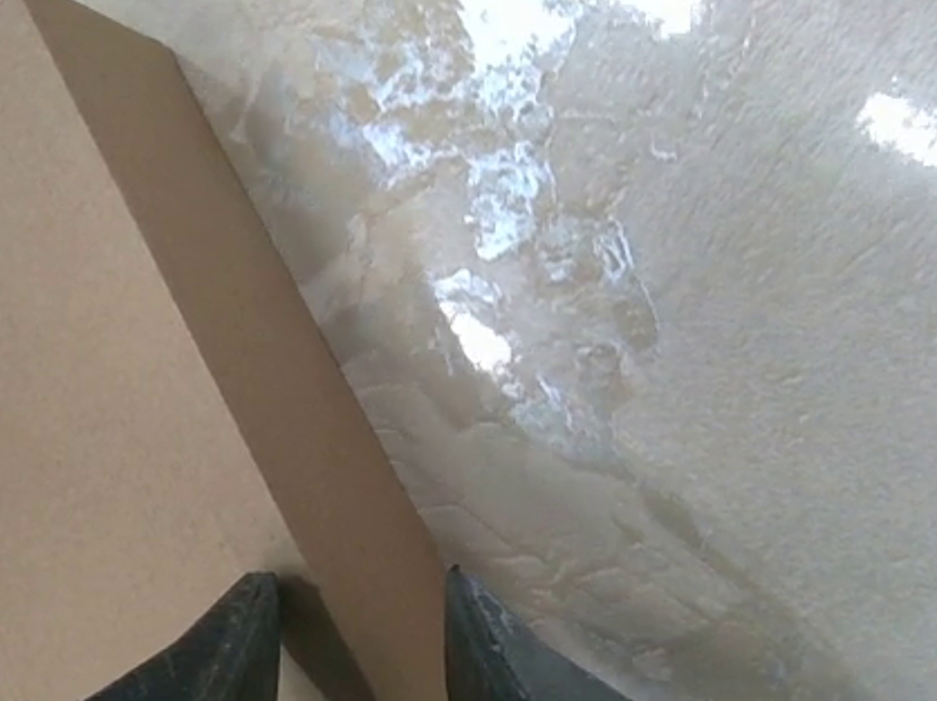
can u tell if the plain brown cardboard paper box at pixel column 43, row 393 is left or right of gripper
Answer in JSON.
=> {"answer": "left"}
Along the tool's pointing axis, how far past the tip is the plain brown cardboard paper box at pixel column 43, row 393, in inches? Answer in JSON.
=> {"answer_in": 1.3}
